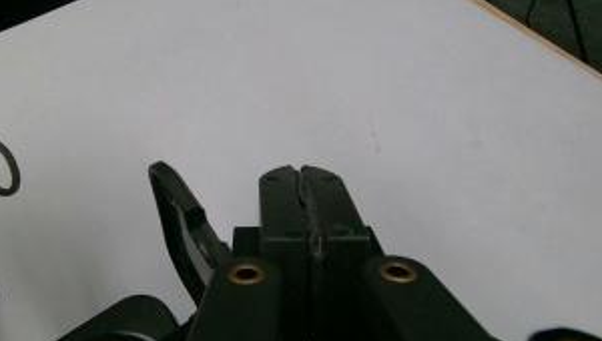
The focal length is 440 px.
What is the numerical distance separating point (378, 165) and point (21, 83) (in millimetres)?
321

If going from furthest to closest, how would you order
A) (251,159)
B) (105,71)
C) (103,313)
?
(105,71) > (251,159) > (103,313)

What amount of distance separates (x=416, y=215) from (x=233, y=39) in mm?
231

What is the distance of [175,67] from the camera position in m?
0.382

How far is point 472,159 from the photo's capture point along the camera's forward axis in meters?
0.326

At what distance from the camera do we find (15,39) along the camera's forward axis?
40.4 cm

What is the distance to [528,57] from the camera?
0.385m

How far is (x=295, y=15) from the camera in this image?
422mm

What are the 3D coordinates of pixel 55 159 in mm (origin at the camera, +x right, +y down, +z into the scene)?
(-194, -9, 327)

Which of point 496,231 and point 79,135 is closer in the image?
point 496,231

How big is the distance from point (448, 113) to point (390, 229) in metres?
0.114

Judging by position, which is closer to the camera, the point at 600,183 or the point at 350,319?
the point at 350,319

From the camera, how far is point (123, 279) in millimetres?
275

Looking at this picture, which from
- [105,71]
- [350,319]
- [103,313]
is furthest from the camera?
[105,71]

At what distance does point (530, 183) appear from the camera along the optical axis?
1.033 feet

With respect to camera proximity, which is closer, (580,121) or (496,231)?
(496,231)

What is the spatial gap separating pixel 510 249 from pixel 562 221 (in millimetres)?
43

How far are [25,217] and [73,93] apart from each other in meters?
0.122

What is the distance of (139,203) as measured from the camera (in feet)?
1.002

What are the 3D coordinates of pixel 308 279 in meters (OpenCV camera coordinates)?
(0.001, 0.020, 0.080)

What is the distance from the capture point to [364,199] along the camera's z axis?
0.307 meters

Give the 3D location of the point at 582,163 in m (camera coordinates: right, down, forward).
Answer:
(0.197, -0.005, 0.324)

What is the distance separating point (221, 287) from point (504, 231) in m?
0.270
